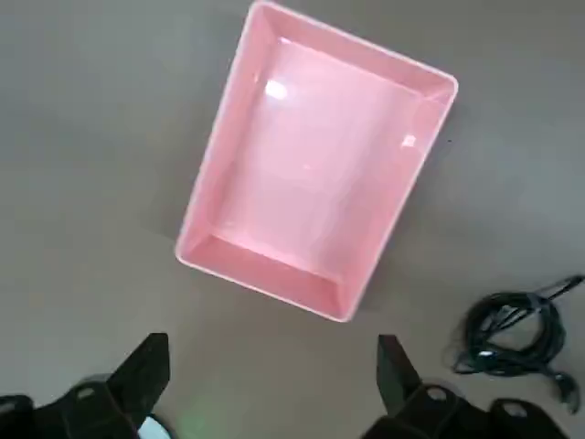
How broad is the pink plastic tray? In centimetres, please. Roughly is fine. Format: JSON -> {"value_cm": 24}
